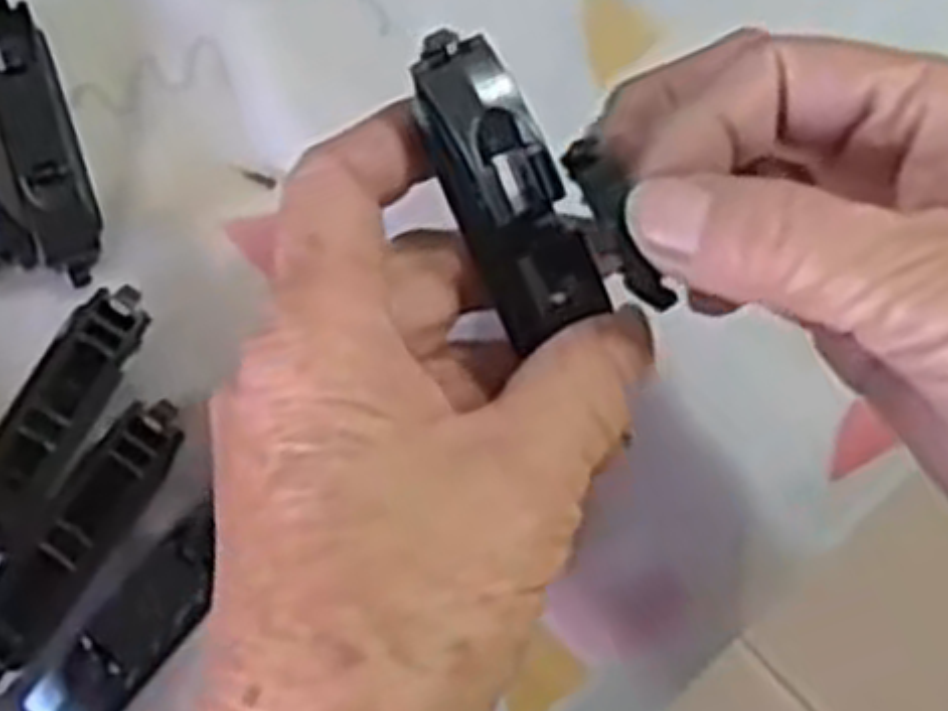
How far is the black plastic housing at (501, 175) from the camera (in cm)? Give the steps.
Edges: (435, 32), (561, 332)
Real size: about 6.4 cm
Size in the image = sqrt((561 - 435)^2 + (332 - 32)^2) = 325 px
Focal length: about 1530 px
Depth = focal length * real size / size in the image = 1530 * 6.4 / 325 = 30.1 cm
